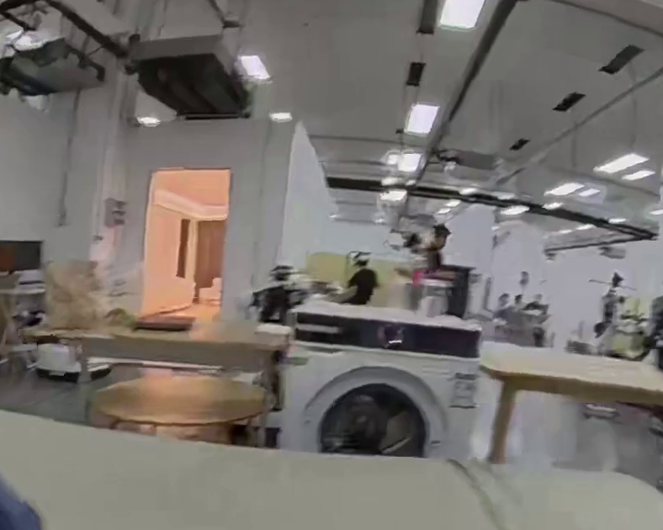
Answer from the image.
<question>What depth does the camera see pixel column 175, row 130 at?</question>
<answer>Looks like 6461 millimeters.</answer>
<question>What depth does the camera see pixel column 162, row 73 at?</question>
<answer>Looks like 5158 millimeters.</answer>
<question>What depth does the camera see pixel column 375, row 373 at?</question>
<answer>Looks like 1378 millimeters.</answer>
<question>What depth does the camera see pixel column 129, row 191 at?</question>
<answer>Looks like 6394 millimeters.</answer>
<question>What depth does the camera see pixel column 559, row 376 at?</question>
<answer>Looks like 1329 millimeters.</answer>
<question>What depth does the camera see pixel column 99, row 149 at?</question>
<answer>Looks like 5794 millimeters.</answer>
